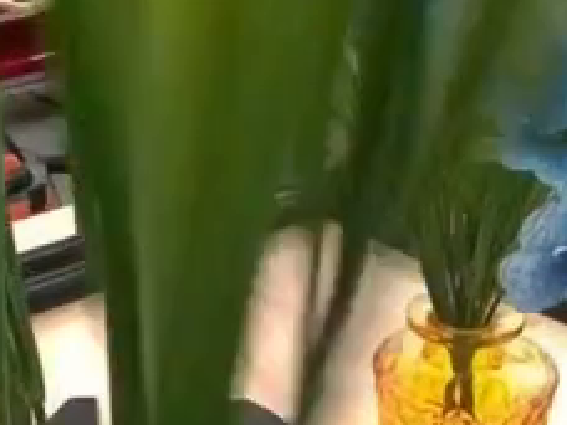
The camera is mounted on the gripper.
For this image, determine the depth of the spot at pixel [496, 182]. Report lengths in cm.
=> Close to 30.6 cm.
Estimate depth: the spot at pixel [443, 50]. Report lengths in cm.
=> 8.8 cm, roughly.
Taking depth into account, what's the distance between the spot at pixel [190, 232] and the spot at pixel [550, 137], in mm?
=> The distance is about 136 mm.
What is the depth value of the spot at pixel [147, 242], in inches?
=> The camera is 3.2 in from the spot at pixel [147, 242].
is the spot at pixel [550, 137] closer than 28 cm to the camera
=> yes
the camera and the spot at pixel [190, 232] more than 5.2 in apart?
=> no
